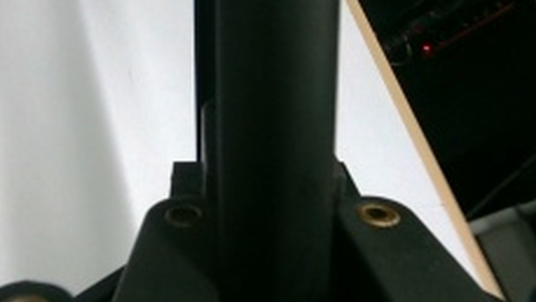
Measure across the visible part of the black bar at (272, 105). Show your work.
Actual size ≈ 1.2 cm
Edges: (218, 105), (333, 105)
Size in pixels = 333 - 218 = 115 px
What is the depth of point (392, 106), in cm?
44.3
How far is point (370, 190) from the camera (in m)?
0.337
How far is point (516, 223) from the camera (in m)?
1.507
